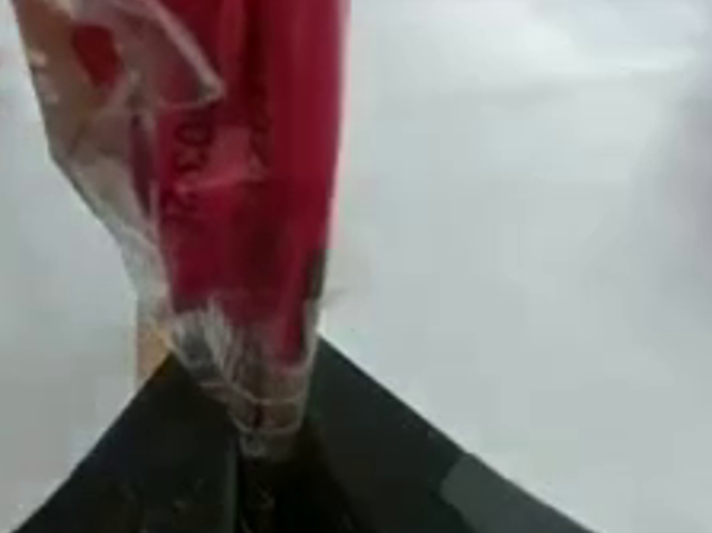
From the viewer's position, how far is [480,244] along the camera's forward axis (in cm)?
26.2

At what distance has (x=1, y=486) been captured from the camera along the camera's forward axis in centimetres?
18.1

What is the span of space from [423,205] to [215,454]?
196 mm

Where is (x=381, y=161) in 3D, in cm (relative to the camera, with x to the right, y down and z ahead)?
(0.5, -2.8, 27.7)

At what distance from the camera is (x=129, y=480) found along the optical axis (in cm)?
6.9

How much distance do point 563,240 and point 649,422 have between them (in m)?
0.055

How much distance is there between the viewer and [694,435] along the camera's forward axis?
231 millimetres

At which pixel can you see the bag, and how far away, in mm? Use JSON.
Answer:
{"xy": [202, 27], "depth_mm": 71}

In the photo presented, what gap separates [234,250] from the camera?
0.256ft

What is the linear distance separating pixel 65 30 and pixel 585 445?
0.563ft

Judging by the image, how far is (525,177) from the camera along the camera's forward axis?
0.286 metres

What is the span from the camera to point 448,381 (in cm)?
22.6

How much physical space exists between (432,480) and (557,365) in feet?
0.549

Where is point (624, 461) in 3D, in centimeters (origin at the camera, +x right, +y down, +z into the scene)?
(5.1, 3.8, 22.2)

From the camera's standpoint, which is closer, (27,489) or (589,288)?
(27,489)

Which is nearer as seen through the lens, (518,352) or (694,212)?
(518,352)

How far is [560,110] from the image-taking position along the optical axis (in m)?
0.312

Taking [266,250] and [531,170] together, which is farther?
[531,170]
